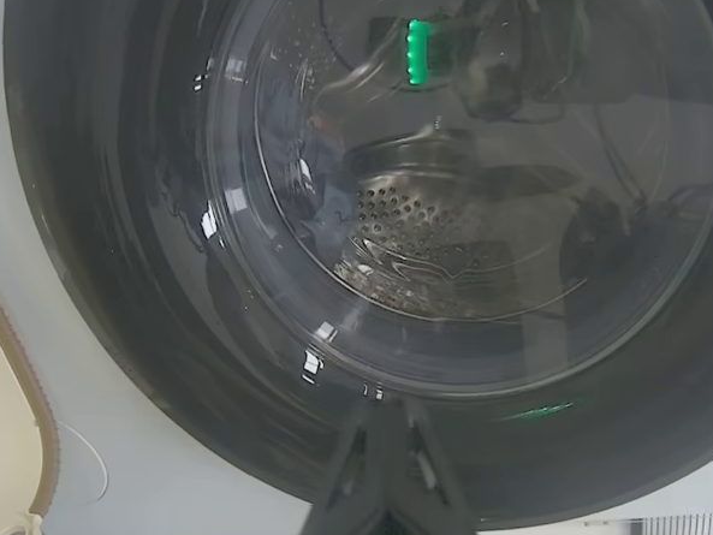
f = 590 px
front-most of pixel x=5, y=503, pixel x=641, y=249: pixel x=641, y=249
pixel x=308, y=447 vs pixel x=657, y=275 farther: pixel x=308, y=447
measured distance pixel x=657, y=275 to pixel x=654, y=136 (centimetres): 7.9
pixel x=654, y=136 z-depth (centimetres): 31.1
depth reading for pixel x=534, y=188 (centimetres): 33.9
